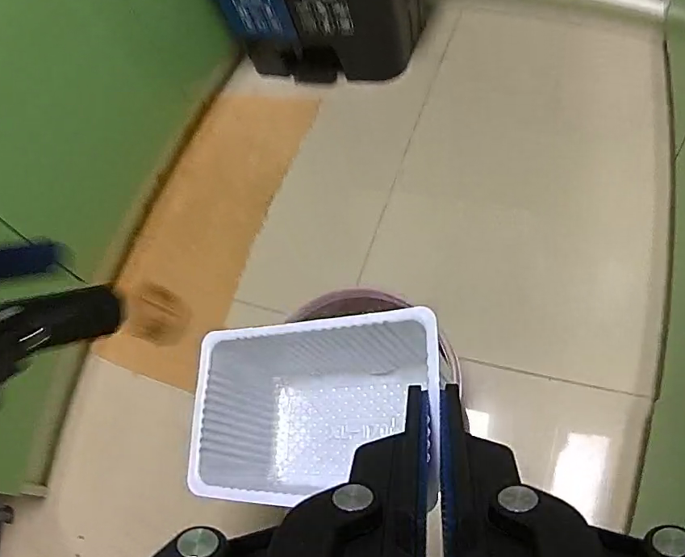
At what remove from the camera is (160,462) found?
2.381 feet

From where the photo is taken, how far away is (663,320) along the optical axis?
0.610 meters

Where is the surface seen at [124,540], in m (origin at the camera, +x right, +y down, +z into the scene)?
(-0.379, 0.423, 0.686)

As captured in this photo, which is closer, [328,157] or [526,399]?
[526,399]

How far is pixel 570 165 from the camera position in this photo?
75.2 cm

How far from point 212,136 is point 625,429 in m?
0.926

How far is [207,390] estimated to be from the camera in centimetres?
15.4

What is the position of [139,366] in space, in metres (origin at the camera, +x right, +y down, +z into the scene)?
(-0.356, 0.150, 0.806)

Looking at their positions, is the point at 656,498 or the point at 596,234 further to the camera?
the point at 596,234

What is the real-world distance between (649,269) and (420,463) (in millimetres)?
708

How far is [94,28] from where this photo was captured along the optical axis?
26.61 inches

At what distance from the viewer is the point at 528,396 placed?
62.4 centimetres

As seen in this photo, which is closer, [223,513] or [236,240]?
[223,513]

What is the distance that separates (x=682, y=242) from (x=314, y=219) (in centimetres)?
57.9

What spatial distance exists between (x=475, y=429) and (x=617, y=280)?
1.003 ft

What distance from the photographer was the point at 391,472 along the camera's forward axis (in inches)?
3.61

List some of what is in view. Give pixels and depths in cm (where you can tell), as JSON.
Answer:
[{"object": "white plastic tray", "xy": [306, 411], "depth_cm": 16.1}, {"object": "bin", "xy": [345, 306]}]

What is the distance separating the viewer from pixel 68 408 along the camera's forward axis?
81.5 cm
